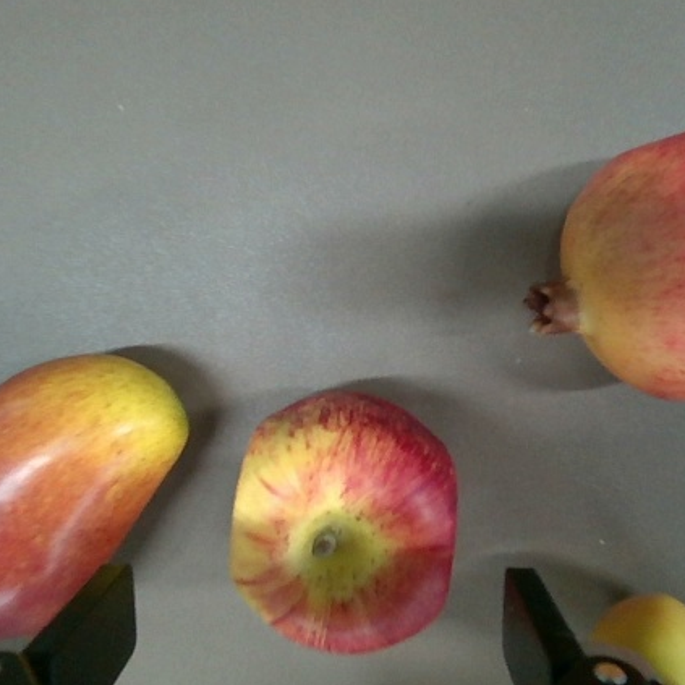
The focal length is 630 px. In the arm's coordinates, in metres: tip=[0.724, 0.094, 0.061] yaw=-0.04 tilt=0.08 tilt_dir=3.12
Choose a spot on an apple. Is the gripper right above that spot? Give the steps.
Apple: at (345, 544)
Spot straight below the gripper: (318, 602)
Offset right in the image ~ 0.006 m
Offset up in the image ~ 0.014 m
Image right, in the arm's axes = (cos(yaw), sin(yaw)) = (cos(-0.04), sin(-0.04)) = (0.999, -0.040)
Image up, in the arm's axes = (-sin(yaw), cos(yaw)) = (0.040, 0.999)
Move = offset right * image right + offset up * image up = 0.006 * (0.999, -0.040) + 0.014 * (0.040, 0.999) = (0.007, 0.014) m
Target = tip + move = (0.724, 0.094) + (0.007, 0.014) = (0.731, 0.108) m
Distance to move = sqrt(0.007**2 + 0.014**2) = 0.016 m
Lined up (within 0.02 m)? 0.016 < 0.02, so yes
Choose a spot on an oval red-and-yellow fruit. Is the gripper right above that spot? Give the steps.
Oval red-and-yellow fruit: at (21, 496)
Spot straight below the gripper: (318, 602)
Offset right in the image ~ -0.087 m
Offset up in the image ~ 0.025 m
Image right, in the arm's axes = (cos(yaw), sin(yaw)) = (cos(-0.04), sin(-0.04)) = (0.999, -0.040)
Image up, in the arm's axes = (-sin(yaw), cos(yaw)) = (0.040, 0.999)
Move = offset right * image right + offset up * image up = -0.087 * (0.999, -0.040) + 0.025 * (0.040, 0.999) = (-0.086, 0.028) m
Target = tip + move = (0.724, 0.094) + (-0.086, 0.028) = (0.638, 0.122) m
Distance to move = sqrt((-0.086)**2 + 0.028**2) = 0.090 m
Lined up (within 0.02 m)? 0.090 >= 0.02, so no
